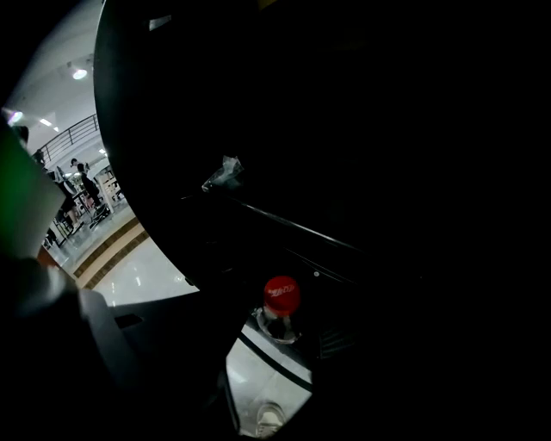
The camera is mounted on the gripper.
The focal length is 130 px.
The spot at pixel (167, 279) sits 75.2 cm from the camera.
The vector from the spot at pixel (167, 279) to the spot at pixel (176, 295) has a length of 18.0 cm.
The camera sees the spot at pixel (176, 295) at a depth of 66.4 cm.
